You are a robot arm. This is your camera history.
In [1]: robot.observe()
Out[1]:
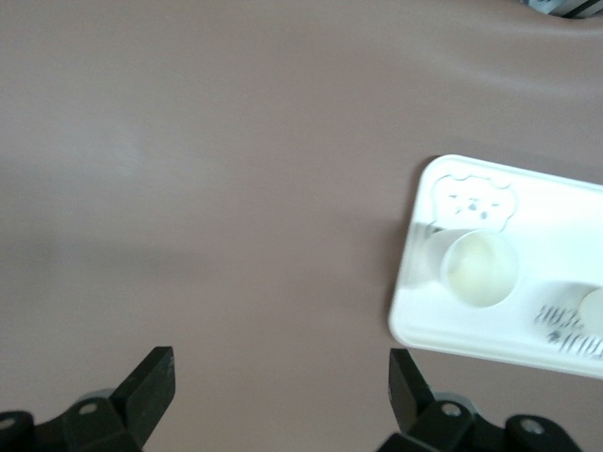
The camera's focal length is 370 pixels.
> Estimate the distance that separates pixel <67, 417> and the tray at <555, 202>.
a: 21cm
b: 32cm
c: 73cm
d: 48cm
d
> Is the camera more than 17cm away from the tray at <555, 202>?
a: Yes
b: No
a
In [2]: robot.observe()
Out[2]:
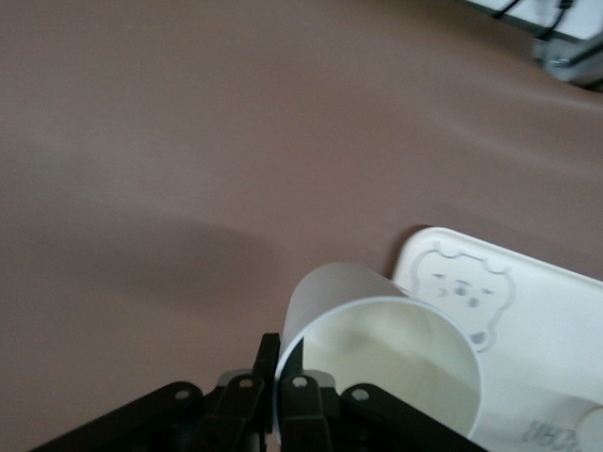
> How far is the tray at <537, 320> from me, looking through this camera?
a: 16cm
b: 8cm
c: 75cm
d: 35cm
d
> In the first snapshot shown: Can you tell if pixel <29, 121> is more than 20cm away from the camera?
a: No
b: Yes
b
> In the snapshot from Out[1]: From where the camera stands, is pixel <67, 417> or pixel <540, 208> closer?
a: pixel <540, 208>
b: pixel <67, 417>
b
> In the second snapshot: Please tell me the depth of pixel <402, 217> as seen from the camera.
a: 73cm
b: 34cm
b
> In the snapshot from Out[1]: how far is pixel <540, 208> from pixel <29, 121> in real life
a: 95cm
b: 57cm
b
